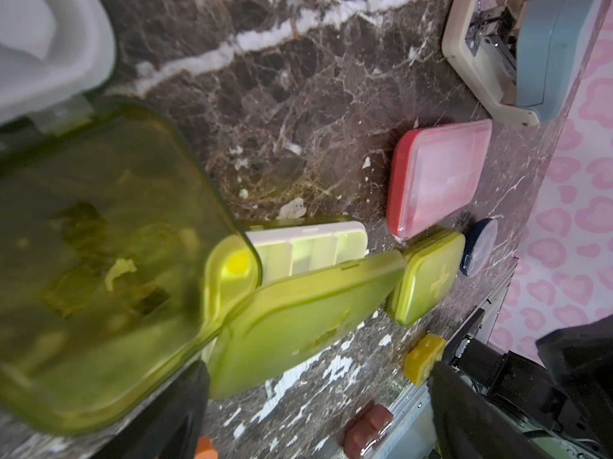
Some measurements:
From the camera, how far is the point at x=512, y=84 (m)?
0.19 m

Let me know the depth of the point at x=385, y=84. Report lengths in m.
0.14 m

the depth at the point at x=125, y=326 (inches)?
4 in

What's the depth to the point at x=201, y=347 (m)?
0.12 m

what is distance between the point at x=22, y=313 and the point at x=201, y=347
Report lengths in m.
0.06 m

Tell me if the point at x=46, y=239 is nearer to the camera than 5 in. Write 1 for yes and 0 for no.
1

